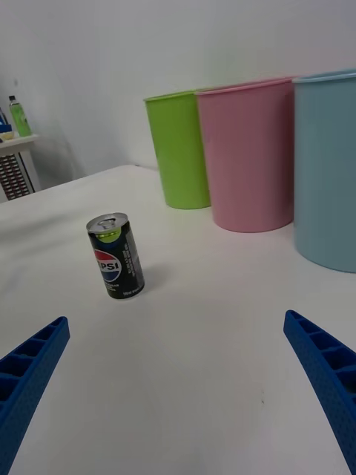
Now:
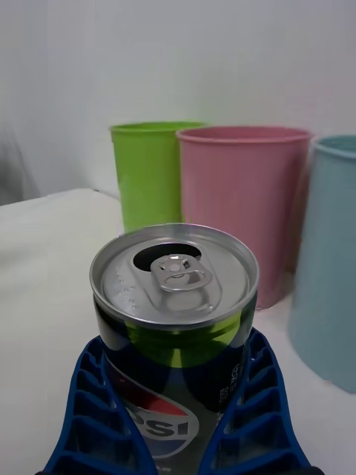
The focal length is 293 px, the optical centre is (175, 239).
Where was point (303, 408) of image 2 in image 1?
[298, 280]
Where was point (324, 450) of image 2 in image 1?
[309, 299]
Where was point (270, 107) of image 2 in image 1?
[274, 64]
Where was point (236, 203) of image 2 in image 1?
[242, 139]
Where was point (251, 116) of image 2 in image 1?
[259, 74]
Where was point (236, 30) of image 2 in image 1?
[240, 1]
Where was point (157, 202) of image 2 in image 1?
[186, 155]
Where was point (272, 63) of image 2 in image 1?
[272, 24]
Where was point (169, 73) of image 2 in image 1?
[189, 48]
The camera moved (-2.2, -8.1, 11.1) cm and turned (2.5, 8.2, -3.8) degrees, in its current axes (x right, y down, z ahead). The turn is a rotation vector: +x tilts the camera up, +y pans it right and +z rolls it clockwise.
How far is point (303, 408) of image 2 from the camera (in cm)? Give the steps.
Match in image 1: (298, 280)
Lens distortion: small
Without the rotation = (298, 280) rotated by (-2.5, -8.2, 3.8) degrees = (249, 297)
Shift in y = 297 − 408 = -111 px
Pixels from centre = 297 − 239 = 58 px
Depth = (focal length × move down − pixels from centre × move ahead) / shift = (293 × (-8.1) − 58 × 11.1) / (-111) = (-2373.3 − 643.8) / (-111) = -3017.1 / (-111) = 27.2 cm
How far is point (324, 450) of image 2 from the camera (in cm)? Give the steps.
Match in image 1: (309, 299)
Lens distortion: small
Without the rotation = (309, 299) rotated by (-2.5, -8.2, 3.8) degrees = (258, 316)
Shift in y = 316 − 450 = -134 px
Pixels from centre = 316 − 239 = 77 px
Depth = (focal length × move down − pixels from centre × move ahead) / shift = (293 × (-8.1) − 77 × 11.1) / (-134) = (-2373.3 − 854.7) / (-134) = -3228 / (-134) = 24.1 cm
